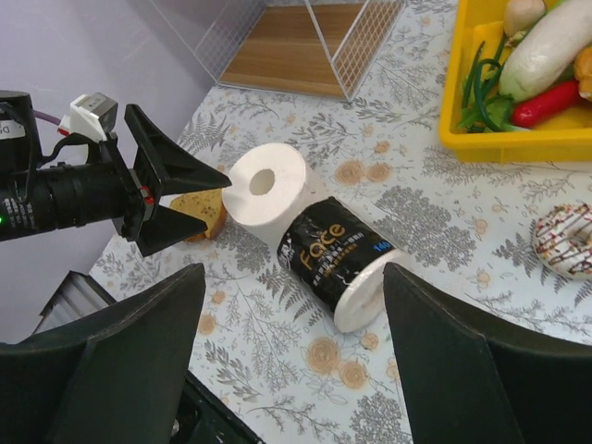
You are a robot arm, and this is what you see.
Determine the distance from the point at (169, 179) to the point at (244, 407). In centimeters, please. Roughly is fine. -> approx. 28 cm
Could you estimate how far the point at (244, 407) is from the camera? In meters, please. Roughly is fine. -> approx. 0.43 m
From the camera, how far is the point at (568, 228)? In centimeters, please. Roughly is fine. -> approx. 33 cm
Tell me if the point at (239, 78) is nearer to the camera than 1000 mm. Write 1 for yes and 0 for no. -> 1
